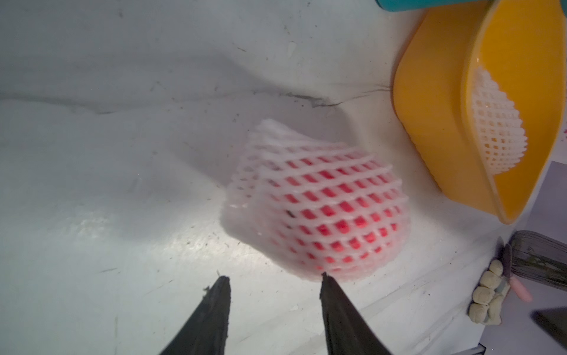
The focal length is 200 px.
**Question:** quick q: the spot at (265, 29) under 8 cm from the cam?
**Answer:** No

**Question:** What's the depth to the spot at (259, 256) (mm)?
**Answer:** The depth is 163 mm.

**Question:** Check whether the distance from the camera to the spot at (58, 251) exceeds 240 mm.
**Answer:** No

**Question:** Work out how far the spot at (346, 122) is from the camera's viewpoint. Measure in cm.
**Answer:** It's about 17.5 cm away.

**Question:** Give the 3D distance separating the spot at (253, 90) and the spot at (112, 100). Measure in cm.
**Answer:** Around 7.7 cm, point to point.

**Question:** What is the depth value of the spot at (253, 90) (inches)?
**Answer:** The depth is 5.3 in.

